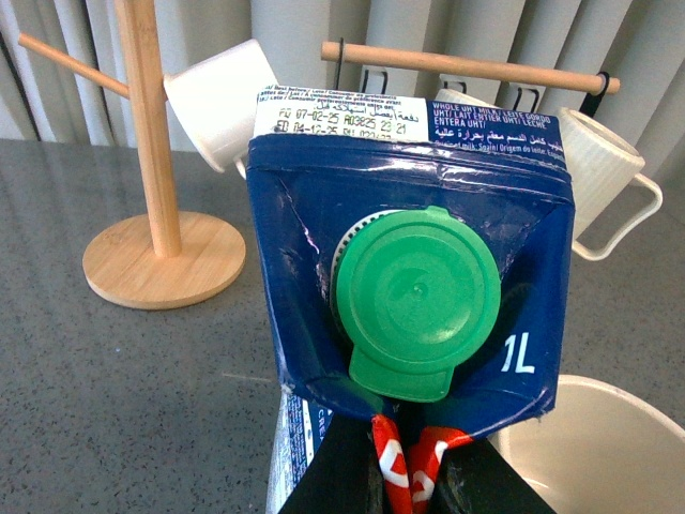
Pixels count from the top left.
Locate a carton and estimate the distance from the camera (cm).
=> (407, 202), 8 cm
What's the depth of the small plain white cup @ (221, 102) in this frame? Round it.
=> 27 cm
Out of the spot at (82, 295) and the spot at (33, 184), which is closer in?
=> the spot at (82, 295)
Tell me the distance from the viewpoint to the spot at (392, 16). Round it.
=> 47 cm
